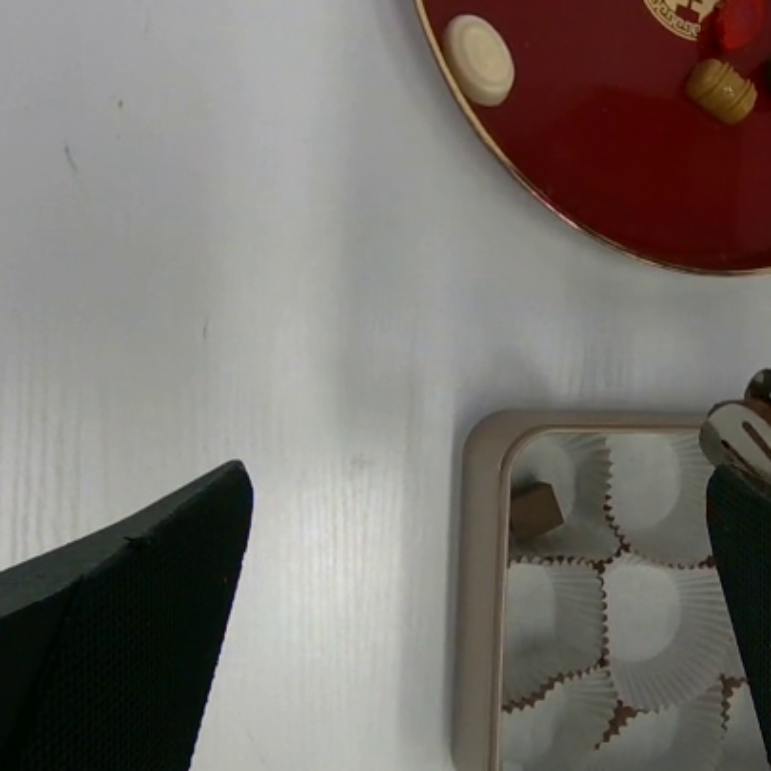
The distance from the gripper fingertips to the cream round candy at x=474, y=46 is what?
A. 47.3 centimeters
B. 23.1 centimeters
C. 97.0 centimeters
B
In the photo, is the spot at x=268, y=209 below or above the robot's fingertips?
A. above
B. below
A
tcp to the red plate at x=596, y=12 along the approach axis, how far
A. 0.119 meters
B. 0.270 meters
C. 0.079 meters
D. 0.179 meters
B
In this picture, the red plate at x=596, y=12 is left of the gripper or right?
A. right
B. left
A
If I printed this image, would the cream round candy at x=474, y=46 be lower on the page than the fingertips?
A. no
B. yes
A
